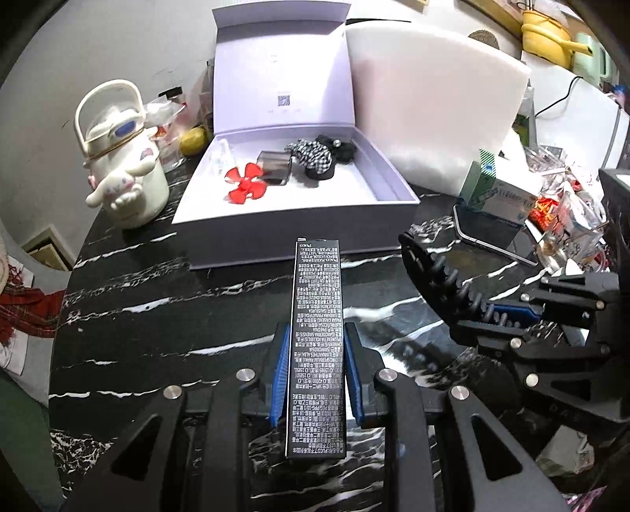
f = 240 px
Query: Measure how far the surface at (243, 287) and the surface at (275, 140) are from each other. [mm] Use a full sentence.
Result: The surface at (243, 287) and the surface at (275, 140) are 255 mm apart.
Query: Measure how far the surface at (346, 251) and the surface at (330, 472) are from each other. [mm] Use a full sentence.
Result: The surface at (346, 251) and the surface at (330, 472) are 193 mm apart.
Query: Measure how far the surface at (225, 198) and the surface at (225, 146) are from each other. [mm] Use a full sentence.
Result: The surface at (225, 198) and the surface at (225, 146) are 95 mm apart.
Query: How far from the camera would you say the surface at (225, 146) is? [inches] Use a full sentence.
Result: In camera coordinates, the surface at (225, 146) has a depth of 12.4 in.
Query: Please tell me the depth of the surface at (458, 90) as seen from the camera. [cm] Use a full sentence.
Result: Looking through the camera, the surface at (458, 90) is about 20.9 cm away.
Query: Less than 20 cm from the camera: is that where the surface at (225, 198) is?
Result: No.
